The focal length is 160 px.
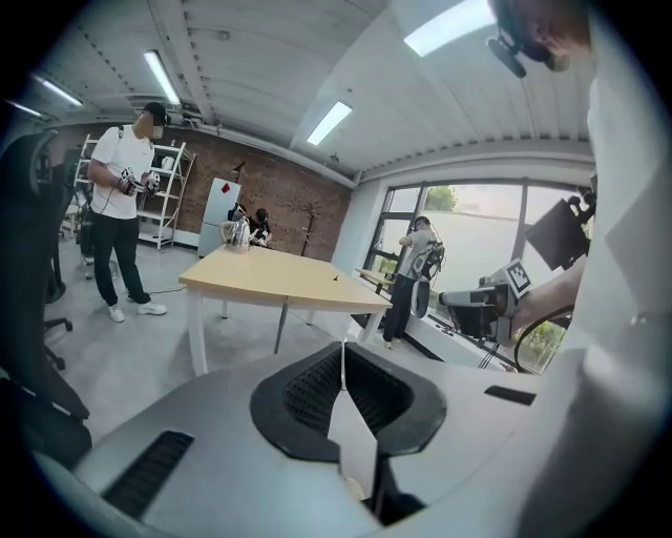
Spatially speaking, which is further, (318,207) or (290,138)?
(318,207)

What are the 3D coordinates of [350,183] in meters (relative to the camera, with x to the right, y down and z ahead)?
(0.238, -1.813, 3.239)

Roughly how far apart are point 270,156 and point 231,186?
1.052 metres

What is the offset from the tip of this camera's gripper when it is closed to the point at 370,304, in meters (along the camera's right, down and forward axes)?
(0.148, 0.140, 0.674)

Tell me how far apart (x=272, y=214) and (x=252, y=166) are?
100.2cm

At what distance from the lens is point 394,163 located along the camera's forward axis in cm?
244.8

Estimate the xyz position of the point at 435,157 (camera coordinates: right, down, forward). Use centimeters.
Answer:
(135.3, -154.2, 178.0)

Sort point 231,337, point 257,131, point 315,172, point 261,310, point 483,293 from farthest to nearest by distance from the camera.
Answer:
point 315,172, point 257,131, point 261,310, point 231,337, point 483,293

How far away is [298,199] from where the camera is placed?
3.031 m

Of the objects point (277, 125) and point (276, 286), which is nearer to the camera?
point (276, 286)

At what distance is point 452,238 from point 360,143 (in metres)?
2.037

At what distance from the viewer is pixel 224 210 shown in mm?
2097

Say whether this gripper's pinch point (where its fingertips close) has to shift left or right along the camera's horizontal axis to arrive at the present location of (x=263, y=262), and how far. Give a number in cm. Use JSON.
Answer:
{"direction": "left", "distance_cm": 47.4}

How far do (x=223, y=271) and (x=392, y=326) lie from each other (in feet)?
5.057

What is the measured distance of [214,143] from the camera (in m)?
1.974

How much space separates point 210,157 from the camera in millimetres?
2021

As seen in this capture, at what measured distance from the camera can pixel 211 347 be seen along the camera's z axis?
809 mm

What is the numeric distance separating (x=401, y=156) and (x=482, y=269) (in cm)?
211.7

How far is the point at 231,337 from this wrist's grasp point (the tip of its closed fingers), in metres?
1.269

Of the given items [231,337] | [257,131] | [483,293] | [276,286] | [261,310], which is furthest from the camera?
[257,131]

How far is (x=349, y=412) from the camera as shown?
64.4cm

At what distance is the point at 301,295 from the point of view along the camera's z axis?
62.7cm

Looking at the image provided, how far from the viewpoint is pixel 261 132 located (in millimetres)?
2218

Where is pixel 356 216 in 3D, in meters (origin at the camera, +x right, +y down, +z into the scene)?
(0.359, -1.028, 3.222)

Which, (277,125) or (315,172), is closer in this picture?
(277,125)

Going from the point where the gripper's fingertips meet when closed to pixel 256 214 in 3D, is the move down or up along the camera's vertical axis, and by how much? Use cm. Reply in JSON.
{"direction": "up", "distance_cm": 74.9}

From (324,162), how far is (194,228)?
2.914m
